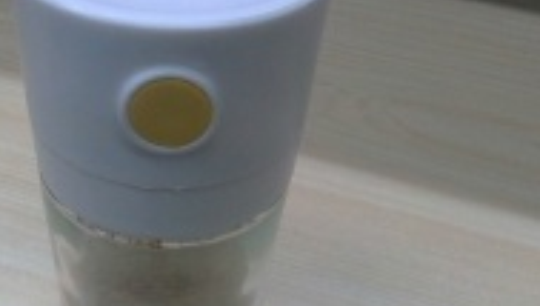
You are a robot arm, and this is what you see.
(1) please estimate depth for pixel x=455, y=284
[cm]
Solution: Looks like 22.7 centimeters.
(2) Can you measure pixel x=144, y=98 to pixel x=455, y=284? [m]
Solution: Estimated: 0.163 meters.
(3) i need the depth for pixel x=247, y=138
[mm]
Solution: About 110 millimeters from the camera.
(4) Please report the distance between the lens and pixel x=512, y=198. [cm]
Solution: The camera is 26.9 centimeters from pixel x=512, y=198.
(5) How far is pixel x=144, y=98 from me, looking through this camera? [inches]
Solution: Depth: 3.9 inches.
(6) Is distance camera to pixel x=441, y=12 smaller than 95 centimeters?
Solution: yes
